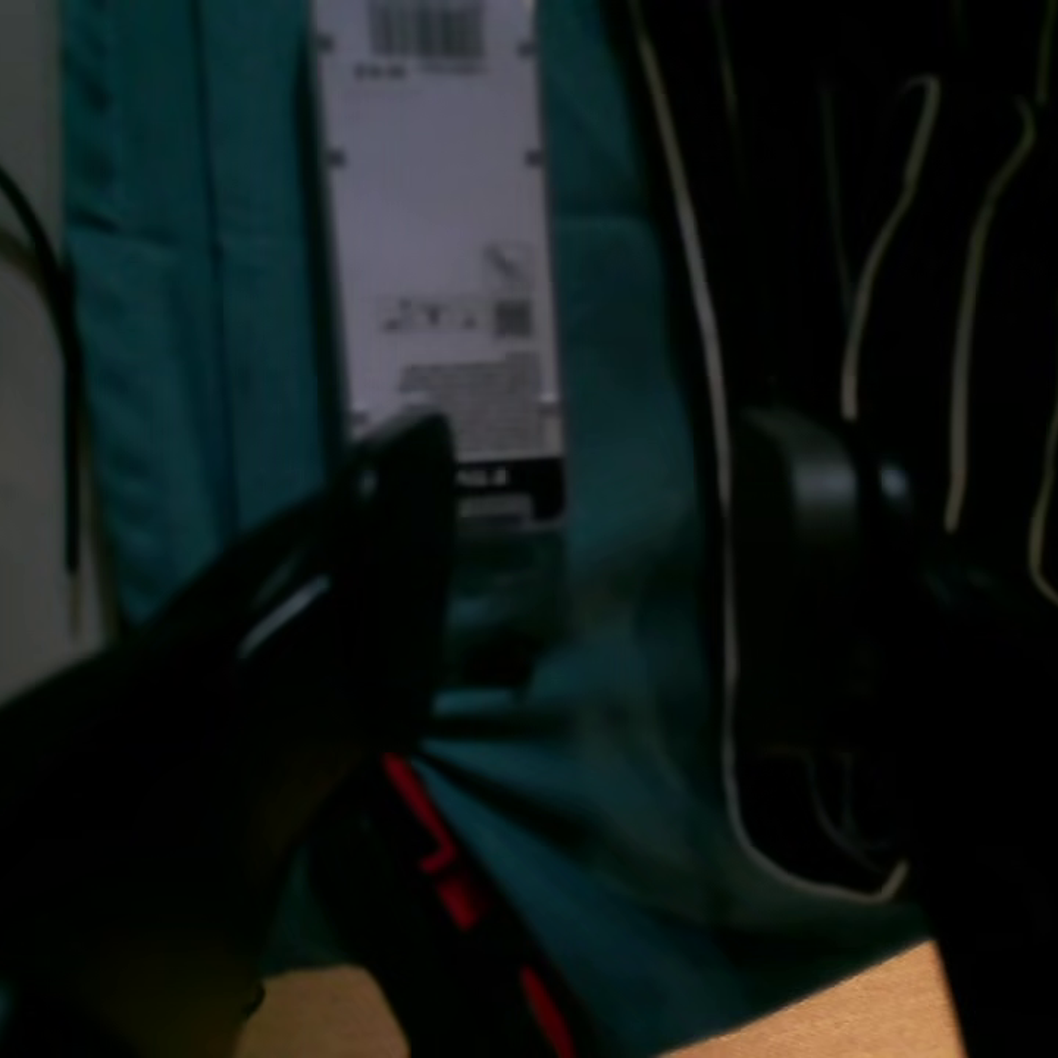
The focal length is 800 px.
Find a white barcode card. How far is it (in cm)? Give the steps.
Position in the image: (426, 60)
Opposite edges: (333, 269), (550, 254)
Size in pixels = sqrt((550 - 333)^2 + (269 - 254)^2) = 218 px
Actual size: about 4.6 cm
Depth = focal length * actual size / size in pixels = 800 * 4.6 / 218 = 16.9 cm
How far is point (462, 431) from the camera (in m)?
0.172
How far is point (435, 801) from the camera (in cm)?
18.8
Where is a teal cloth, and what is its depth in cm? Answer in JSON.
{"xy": [570, 761], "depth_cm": 19.7}
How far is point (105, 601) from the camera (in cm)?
17.3
